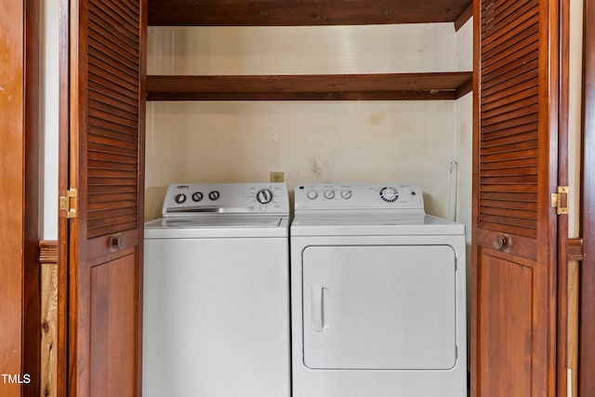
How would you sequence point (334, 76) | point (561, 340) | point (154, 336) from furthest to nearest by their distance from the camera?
point (334, 76) → point (154, 336) → point (561, 340)

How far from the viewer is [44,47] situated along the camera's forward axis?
119 centimetres

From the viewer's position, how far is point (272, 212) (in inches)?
73.1

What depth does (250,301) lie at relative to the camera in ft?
4.71

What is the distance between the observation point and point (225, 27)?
207cm

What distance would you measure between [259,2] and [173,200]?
43.9 inches

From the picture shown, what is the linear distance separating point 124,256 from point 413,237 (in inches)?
42.7

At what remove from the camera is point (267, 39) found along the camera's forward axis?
2.08 m

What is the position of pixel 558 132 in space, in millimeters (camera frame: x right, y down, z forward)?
(682, -173, 927)

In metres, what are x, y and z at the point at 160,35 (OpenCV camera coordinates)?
(-0.81, -0.96, 2.09)

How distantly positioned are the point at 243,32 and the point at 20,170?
55.8 inches

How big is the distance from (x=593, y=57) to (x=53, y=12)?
1.79 meters

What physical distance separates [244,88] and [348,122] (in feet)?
2.06

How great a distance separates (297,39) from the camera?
6.82ft

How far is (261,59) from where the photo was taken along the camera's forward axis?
208cm

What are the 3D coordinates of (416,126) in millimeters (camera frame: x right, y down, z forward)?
(696, -420, 2080)

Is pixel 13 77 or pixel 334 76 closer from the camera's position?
pixel 13 77

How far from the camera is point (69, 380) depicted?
0.96 m

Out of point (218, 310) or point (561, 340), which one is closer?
point (561, 340)

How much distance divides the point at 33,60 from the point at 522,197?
1.58 m

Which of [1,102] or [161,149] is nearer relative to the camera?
[1,102]

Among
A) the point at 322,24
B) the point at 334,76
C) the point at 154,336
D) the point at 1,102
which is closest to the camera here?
the point at 1,102

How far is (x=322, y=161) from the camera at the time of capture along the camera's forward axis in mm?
2107
